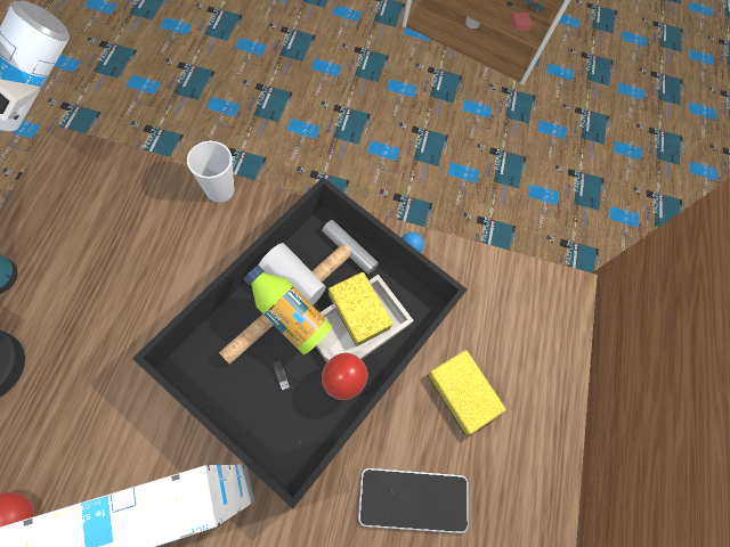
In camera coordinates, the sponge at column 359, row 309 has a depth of 77.2 cm.
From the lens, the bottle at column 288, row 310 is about 69.6 cm away.
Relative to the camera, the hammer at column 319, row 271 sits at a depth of 79.9 cm.
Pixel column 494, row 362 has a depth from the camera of 80.1 cm.
